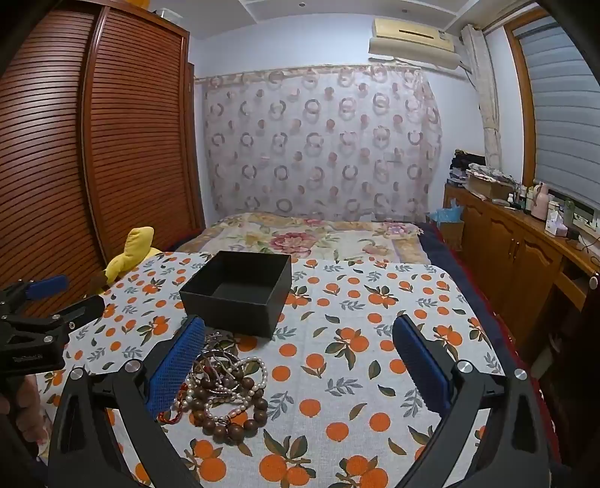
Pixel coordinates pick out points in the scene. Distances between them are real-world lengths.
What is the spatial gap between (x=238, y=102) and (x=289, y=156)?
2.544 ft

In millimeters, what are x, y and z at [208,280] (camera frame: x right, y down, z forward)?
(-144, 44, 348)

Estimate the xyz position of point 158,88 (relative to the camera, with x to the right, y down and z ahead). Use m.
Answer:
(-0.752, -0.884, 0.824)

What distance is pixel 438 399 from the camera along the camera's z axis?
5.6 cm

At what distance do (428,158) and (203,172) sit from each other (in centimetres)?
221.8

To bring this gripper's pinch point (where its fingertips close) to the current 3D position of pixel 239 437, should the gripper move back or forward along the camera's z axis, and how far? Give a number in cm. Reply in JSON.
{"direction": "forward", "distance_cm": 2.3}

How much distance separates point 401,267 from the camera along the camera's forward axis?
424mm

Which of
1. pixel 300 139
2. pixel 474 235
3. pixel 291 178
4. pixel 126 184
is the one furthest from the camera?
pixel 291 178

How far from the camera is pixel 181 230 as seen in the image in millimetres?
1267

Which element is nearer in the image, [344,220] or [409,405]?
[409,405]

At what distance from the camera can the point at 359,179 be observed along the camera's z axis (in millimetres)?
2027

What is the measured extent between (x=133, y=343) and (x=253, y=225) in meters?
1.218

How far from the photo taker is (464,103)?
1.456 m

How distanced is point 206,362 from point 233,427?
89 mm

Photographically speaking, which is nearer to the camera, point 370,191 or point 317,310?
point 317,310

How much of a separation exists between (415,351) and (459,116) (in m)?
2.502

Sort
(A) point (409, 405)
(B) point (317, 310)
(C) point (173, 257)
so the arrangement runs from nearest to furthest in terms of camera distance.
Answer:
(A) point (409, 405)
(B) point (317, 310)
(C) point (173, 257)

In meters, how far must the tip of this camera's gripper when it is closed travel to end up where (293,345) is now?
0.159

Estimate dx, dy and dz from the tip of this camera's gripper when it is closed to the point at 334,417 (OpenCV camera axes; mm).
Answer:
(33, 121, 50)

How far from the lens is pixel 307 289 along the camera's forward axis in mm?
375

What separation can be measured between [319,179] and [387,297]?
6.231 feet

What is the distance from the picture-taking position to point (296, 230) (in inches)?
55.77

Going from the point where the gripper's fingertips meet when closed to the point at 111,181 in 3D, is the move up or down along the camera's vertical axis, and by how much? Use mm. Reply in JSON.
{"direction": "up", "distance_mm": 338}

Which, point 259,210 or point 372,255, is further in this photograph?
point 259,210

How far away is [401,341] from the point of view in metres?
0.092

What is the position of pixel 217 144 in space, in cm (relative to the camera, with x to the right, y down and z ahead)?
(-81.8, -110.3, 205.7)

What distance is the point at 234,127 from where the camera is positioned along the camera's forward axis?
196.5cm
